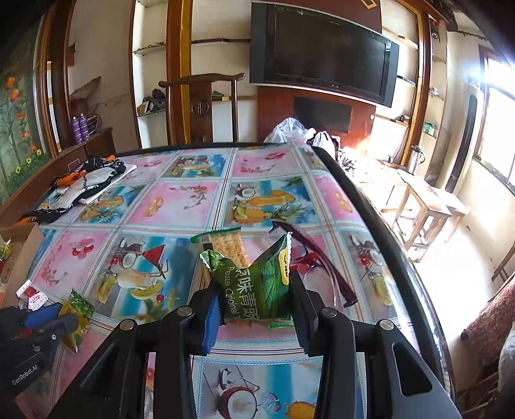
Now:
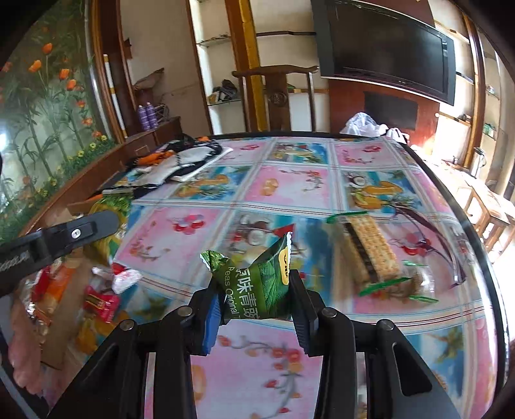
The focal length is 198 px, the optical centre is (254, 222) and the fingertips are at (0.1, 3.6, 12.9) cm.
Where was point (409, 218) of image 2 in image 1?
[287, 231]
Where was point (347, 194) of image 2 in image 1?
[228, 208]
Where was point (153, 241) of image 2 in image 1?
[57, 265]
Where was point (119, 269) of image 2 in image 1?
[32, 292]
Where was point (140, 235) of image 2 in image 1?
[50, 259]
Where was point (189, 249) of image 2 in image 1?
[80, 272]
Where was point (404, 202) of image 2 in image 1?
[291, 212]
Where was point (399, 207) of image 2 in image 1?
[274, 221]
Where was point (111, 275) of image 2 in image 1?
[27, 298]
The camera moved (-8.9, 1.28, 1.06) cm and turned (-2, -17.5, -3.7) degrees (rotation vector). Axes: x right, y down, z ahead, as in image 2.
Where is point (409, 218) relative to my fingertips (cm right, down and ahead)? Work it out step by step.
In image 1: (287, 231)
Lens distortion: too large to triangulate
Estimated depth ≈ 20.2 cm
Right of the camera ≈ 20.5 cm
Down from the camera ≈ -0.6 cm
Offset = (right, down, depth) − fingertips = (20.5, -0.6, 20.2) − (0.1, 3.6, 12.9) = (20.4, -4.2, 7.3) cm
If I closed now, would that point be between the fingertips? no
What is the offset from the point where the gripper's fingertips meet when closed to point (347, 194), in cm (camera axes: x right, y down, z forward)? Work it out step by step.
In image 1: (228, 208)
Lens distortion: too large to triangulate
Estimated depth ≈ 27.3 cm
Right of the camera ≈ 14.1 cm
Down from the camera ≈ -4.3 cm
Offset = (right, down, depth) − fingertips = (14.1, -4.3, 27.3) − (0.1, 3.6, 12.9) = (14.0, -7.9, 14.4) cm
If I closed now, would that point be between the fingertips? no
